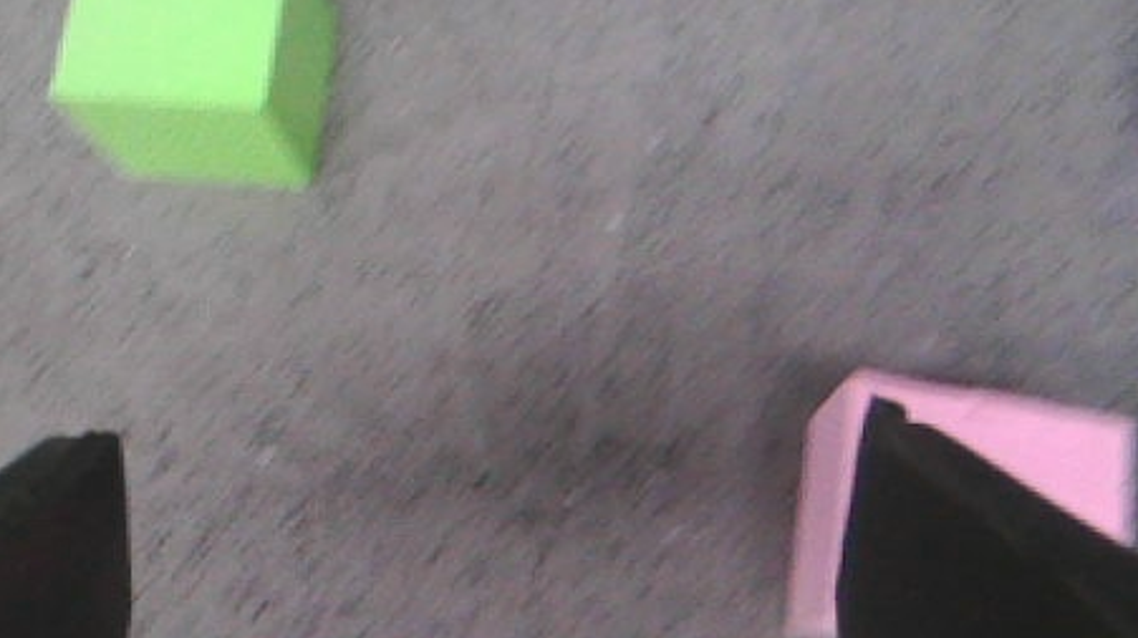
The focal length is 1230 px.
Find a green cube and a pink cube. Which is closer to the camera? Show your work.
Green cube: at (193, 44), depth ≈ 34.2 cm
Pink cube: at (1050, 460), depth ≈ 28.5 cm
Depths: 28.5 < 34.2
Answer: pink cube
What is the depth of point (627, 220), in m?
0.378
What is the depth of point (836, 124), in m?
0.383
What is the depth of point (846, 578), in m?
0.109
